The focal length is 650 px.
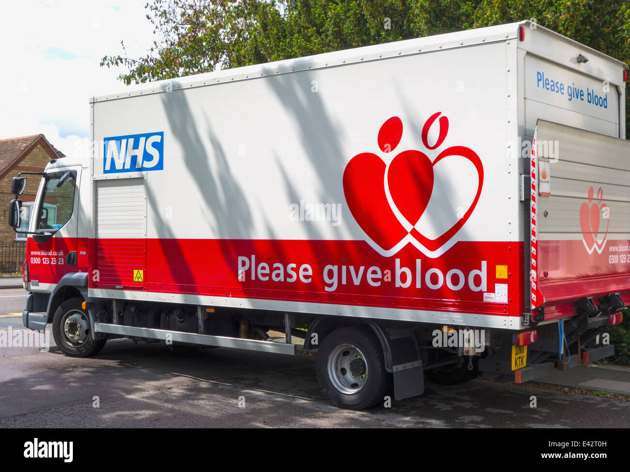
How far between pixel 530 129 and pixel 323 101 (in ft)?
7.01

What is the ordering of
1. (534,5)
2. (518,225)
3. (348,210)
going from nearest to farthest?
1. (518,225)
2. (348,210)
3. (534,5)

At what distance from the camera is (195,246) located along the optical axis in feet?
25.4

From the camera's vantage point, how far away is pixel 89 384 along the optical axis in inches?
313

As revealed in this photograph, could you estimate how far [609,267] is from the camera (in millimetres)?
6835

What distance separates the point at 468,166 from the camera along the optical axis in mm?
5851

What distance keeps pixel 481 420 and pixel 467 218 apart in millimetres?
2083

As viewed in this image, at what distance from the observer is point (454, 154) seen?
5.93 metres

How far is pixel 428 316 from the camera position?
6054mm

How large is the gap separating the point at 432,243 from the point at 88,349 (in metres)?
5.82

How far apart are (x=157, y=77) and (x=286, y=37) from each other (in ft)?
15.1

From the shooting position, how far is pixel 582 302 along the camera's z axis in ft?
20.6

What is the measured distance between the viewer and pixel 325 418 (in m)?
6.45

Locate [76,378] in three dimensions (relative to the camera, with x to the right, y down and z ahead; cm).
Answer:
(-305, 182, 829)

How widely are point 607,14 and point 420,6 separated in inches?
111

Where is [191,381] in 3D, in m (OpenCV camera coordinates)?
(-1.56, 1.84, 8.20)

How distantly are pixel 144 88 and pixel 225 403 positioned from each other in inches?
161

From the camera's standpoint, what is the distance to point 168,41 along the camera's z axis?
1728 centimetres

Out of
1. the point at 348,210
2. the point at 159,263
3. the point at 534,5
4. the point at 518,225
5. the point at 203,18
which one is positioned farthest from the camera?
the point at 203,18

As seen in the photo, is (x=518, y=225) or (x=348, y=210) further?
(x=348, y=210)

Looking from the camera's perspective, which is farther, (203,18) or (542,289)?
(203,18)

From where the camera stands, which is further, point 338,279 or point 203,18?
point 203,18

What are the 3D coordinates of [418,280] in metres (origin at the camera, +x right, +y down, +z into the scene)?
(0.98, 0.42, 6.15)
